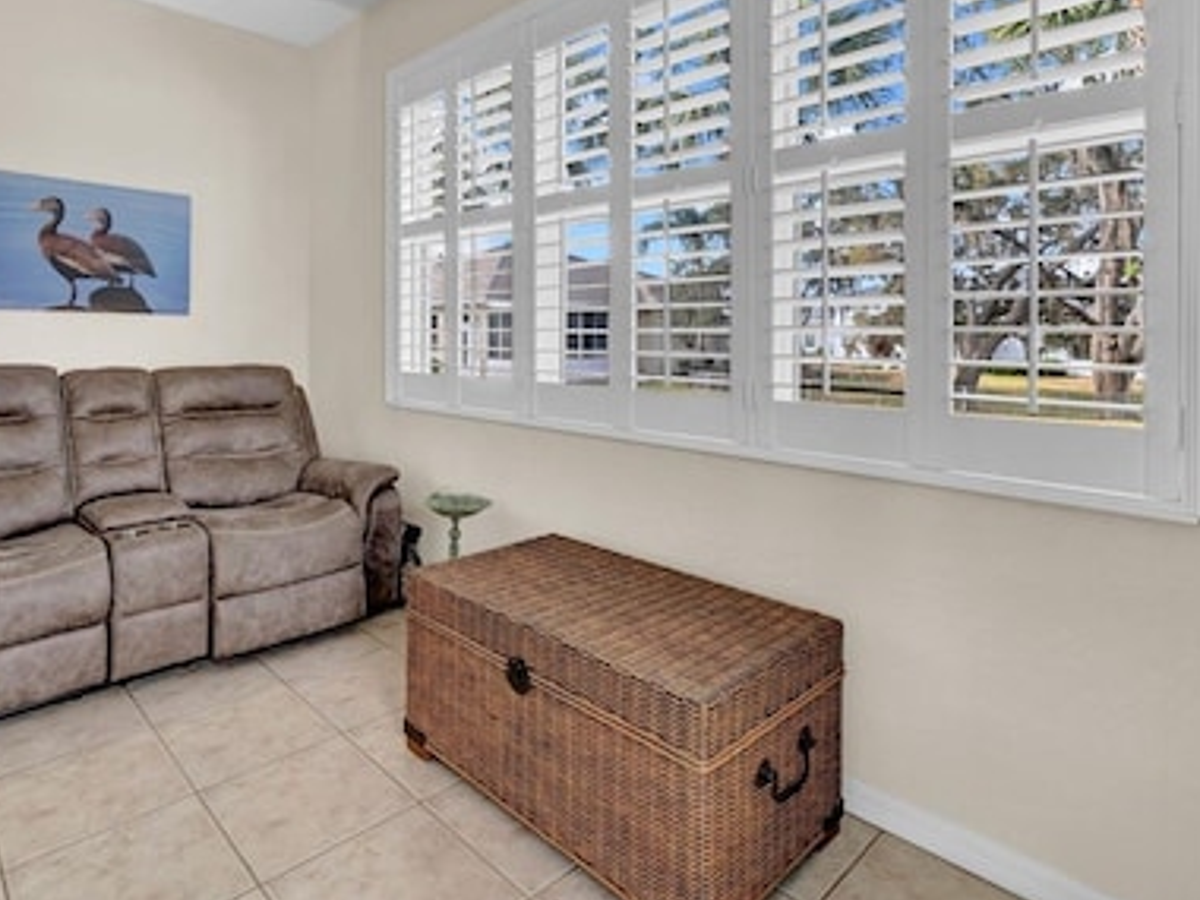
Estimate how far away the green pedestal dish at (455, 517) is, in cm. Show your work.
Edge pixels: (453, 491), (453, 559)
True span ≈ 26.9 cm
Span in the image = 559 - 491 = 68 px
Focal length ≈ 760 px
Depth = focal length × true span / span in the image = 760 × 26.9 / 68 = 300.6 cm
